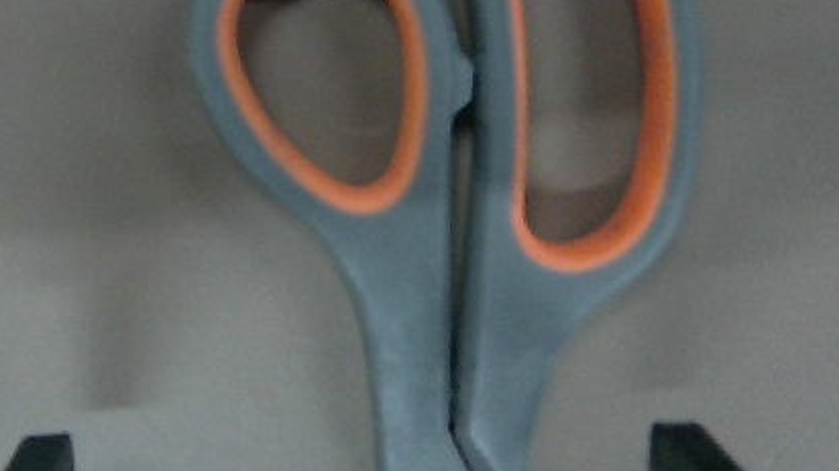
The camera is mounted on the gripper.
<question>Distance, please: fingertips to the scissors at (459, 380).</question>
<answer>That's about 0.9 in.</answer>
